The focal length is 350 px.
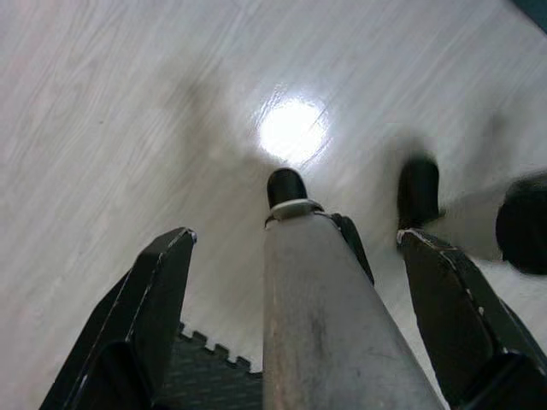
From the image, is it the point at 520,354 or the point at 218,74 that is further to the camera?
the point at 218,74

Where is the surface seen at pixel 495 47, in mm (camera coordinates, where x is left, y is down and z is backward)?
(-356, -254, -559)

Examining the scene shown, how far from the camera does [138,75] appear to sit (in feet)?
1.857

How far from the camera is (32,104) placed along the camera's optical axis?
1.882 ft

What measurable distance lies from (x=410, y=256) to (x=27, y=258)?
2.260 feet

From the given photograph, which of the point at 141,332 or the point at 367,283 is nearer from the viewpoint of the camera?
the point at 141,332

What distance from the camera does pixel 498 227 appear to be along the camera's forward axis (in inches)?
13.86

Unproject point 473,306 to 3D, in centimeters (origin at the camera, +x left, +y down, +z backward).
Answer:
(-4.1, 2.1, -7.2)

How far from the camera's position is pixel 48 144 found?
58.4 centimetres

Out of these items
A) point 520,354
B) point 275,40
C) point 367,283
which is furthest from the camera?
point 275,40

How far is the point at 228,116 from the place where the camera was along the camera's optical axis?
23.00 inches

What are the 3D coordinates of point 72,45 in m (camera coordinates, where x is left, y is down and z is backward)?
(0.333, -0.259, -0.563)

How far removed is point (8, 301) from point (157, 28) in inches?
21.09

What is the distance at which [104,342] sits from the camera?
6.5 cm

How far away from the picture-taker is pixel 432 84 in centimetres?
56.8

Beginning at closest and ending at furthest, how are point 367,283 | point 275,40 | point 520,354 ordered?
point 520,354
point 367,283
point 275,40

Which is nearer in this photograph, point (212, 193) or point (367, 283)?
point (367, 283)

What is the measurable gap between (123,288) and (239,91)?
54.4 centimetres

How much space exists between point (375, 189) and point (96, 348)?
58.3 centimetres

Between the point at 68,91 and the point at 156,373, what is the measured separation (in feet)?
2.072

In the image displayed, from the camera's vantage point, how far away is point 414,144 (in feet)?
1.950

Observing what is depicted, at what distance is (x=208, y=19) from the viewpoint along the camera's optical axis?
1.796 ft

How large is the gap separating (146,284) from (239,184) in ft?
1.737
